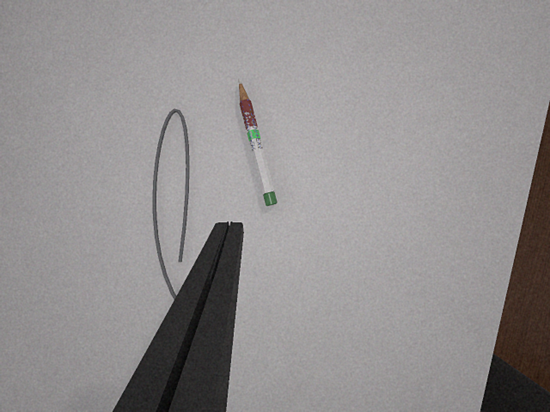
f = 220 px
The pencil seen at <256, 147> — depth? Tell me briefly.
18.4cm from the camera.
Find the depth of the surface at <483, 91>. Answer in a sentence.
The depth is 19.0cm.
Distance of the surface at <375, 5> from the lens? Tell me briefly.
Roughly 19.0cm.
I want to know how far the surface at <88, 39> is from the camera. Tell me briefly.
Estimated at 19.4cm.
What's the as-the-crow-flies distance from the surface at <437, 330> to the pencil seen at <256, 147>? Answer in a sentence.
The distance is about 22.8cm.
